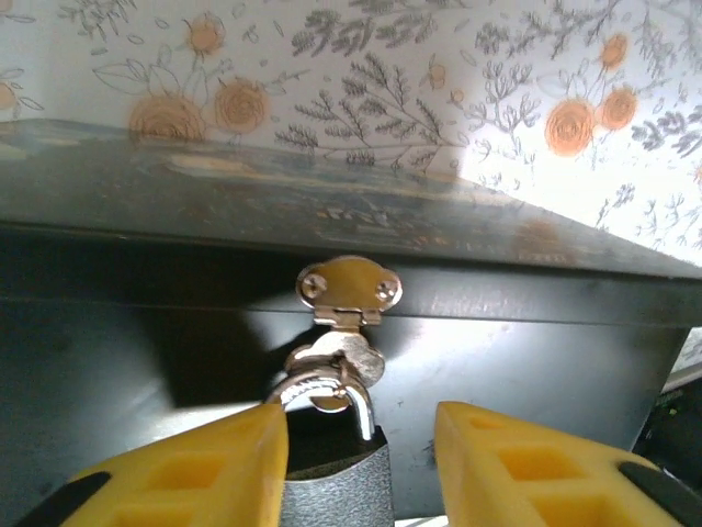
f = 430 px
Which is farther out, the spot at (102, 38) or the spot at (294, 231)?
=> The spot at (102, 38)
need distance the spot at (493, 90) to the spot at (283, 25)
Answer in m.
=> 0.135 metres
Tell me the distance from the camera to the spot at (546, 301). Answer in m.
=> 0.110 metres
Depth estimate for the spot at (283, 25), please. Answer in m.
=> 0.231 metres
Who's closer to the camera, the spot at (493, 90) or the spot at (295, 332)?
=> The spot at (295, 332)
What distance is the spot at (533, 149) from the camera at? Answer in m.
=> 0.293 metres
From the spot at (295, 332), how far is the spot at (294, 231)? Answer in m.
=> 0.023 metres
